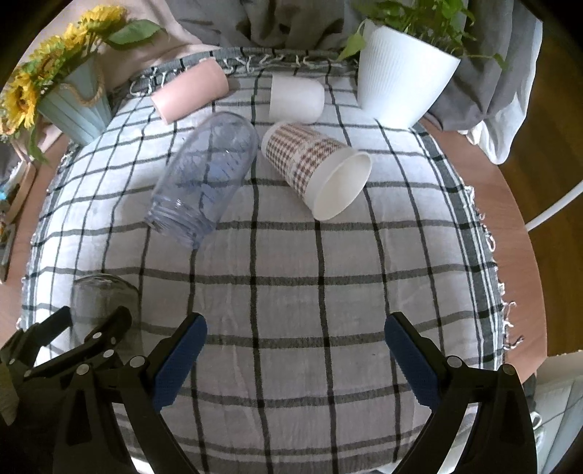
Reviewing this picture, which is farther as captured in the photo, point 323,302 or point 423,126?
point 423,126

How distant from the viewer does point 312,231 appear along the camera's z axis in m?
0.21

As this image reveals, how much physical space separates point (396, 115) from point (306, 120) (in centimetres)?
14.0

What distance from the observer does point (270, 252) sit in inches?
7.88

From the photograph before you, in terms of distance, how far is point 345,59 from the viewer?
306 millimetres

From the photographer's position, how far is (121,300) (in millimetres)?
145

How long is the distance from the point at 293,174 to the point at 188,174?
3.39 inches

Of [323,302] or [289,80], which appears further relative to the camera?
[289,80]

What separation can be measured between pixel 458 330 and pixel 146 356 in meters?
0.31

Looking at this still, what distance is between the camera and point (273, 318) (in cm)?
17.9

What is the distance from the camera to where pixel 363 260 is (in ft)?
0.66

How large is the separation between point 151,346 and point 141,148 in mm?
265

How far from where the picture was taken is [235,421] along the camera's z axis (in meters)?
0.14

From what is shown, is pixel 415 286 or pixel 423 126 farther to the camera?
pixel 423 126

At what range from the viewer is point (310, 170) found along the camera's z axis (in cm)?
16.8

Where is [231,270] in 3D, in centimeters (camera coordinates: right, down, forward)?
(-5.5, 1.8, 19.1)

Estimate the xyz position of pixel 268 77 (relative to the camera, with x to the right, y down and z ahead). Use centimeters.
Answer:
(-4.7, -30.9, 31.3)
